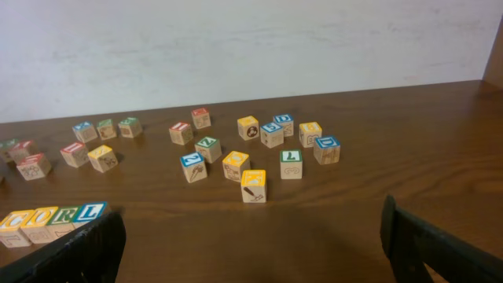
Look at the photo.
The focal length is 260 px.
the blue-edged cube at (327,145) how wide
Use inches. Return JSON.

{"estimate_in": 1.5}

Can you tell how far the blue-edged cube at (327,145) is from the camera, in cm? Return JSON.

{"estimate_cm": 37.6}

